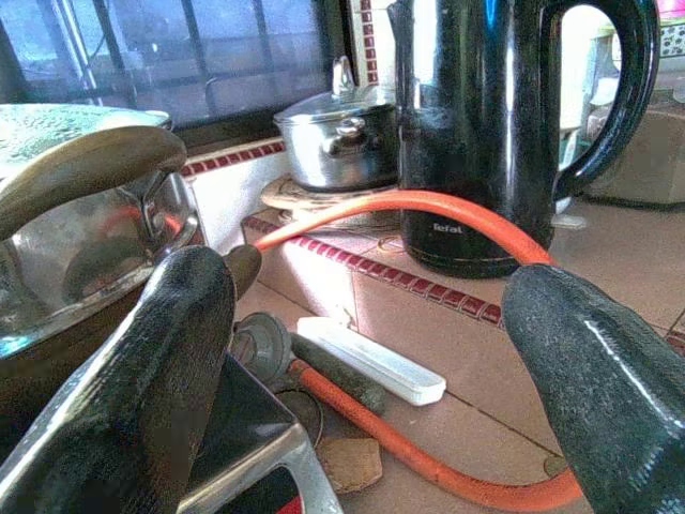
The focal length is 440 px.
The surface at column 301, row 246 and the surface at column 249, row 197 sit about 156 millimetres from each other.
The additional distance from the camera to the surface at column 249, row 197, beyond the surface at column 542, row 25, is 331 millimetres.
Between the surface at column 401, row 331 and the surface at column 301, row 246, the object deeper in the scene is the surface at column 301, row 246.
